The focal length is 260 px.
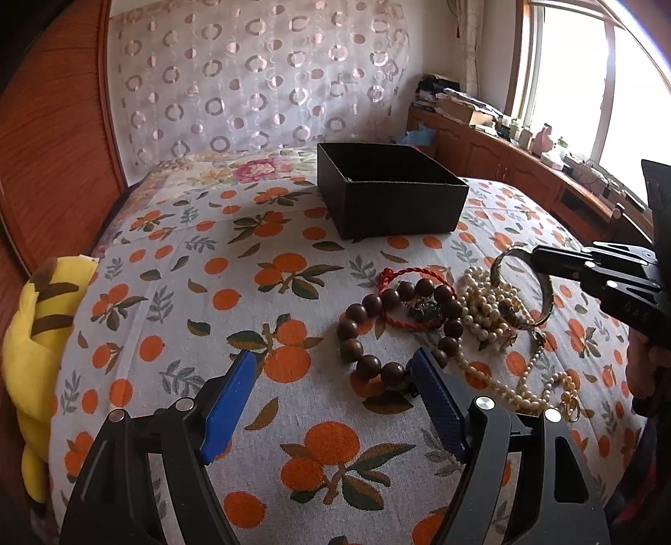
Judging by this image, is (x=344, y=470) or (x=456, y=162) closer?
(x=344, y=470)

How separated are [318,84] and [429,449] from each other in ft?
7.118

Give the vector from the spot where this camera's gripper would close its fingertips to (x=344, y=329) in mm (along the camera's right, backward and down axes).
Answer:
(6, -22, -8)

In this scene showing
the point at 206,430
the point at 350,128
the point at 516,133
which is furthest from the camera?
the point at 350,128

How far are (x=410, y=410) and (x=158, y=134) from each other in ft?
7.392

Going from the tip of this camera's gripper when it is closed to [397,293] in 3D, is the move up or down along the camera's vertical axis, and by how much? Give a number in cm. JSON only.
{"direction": "up", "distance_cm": 2.9}

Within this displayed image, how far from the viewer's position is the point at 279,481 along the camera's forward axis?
0.317 feet

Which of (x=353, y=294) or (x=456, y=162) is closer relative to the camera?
(x=353, y=294)

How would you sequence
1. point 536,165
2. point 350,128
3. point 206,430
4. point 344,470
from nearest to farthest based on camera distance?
point 206,430
point 344,470
point 536,165
point 350,128

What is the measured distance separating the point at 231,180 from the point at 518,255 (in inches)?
41.50

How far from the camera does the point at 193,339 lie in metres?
0.150

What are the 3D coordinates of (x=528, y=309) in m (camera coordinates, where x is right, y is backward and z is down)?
(0.172, -0.182, 0.021)

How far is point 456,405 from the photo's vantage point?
0.234 ft

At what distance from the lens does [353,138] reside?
191.6 cm

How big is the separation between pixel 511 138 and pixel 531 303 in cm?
183.9

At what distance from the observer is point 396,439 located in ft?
0.377

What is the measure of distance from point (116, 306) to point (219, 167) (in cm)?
109.5

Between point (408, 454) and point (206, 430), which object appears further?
point (408, 454)

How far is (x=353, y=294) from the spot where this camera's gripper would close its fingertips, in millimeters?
63

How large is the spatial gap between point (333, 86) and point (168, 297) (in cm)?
209.1

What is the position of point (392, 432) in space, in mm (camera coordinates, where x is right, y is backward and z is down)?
(30, -118, 78)

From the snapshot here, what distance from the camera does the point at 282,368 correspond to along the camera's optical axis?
0.467 ft

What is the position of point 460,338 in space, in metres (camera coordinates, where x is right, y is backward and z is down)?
(0.085, -0.158, 0.036)

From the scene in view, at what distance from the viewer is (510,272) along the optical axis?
217mm

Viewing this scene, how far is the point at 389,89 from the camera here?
165.0 cm

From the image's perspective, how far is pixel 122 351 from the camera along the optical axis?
5.27 inches

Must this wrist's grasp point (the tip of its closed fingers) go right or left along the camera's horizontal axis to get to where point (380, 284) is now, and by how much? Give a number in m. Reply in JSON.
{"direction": "right", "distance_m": 0.034}
